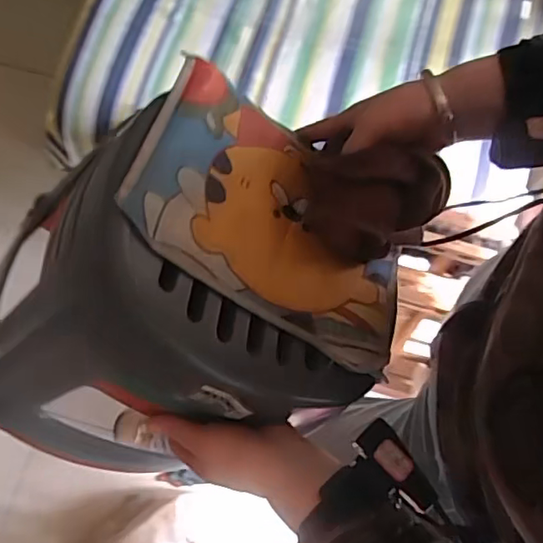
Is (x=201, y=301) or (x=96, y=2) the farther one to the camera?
(x=96, y=2)

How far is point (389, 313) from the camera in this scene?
461 millimetres

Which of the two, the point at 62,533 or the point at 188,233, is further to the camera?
the point at 62,533

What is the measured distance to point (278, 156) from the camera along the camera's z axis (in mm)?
463

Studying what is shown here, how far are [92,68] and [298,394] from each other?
0.867 m

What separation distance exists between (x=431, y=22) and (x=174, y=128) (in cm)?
86.1

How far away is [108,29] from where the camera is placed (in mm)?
1057

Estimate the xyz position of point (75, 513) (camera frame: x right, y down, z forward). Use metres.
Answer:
(-0.417, 0.515, 1.198)

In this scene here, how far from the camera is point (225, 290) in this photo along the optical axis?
0.393 m

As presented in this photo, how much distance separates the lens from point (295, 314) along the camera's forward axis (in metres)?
0.419

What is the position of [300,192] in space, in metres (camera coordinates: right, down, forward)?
(0.024, -0.066, 0.467)

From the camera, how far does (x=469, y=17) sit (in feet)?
3.494

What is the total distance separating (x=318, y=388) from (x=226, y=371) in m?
0.073

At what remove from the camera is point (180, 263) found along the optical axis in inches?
14.79

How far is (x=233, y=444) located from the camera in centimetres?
41.9

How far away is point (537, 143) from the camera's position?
0.405 m

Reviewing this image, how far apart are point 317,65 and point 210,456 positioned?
2.710ft

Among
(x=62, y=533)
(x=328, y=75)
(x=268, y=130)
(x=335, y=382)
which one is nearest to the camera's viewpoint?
(x=335, y=382)

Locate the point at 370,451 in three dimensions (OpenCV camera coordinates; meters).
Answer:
(0.073, 0.133, 0.414)

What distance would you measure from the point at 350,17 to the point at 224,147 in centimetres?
76.0

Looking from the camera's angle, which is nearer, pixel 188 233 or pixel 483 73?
pixel 188 233

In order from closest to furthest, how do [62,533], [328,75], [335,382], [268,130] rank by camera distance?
[335,382] → [268,130] → [328,75] → [62,533]

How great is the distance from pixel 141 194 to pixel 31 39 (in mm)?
1349
